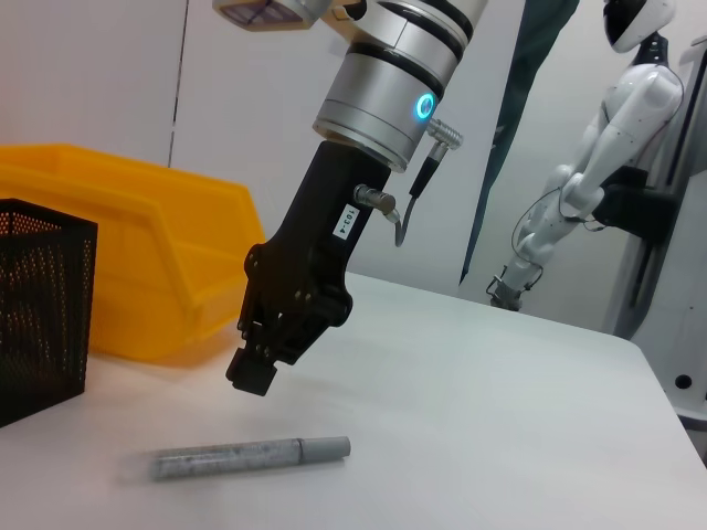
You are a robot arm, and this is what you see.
In camera coordinates, pixel [252, 361] has a depth of 381 millimetres.
Pixel [619, 378] lies at roughly 634 millimetres from the camera.
The distance from the camera to pixel [658, 198] is 1900 millimetres.
Pixel [144, 428] has a depth from the camera of 397 millimetres.
The straight-line distance between pixel [658, 198] and pixel [444, 372] is 1575 millimetres.
The depth of pixel [55, 348] is 393 millimetres.
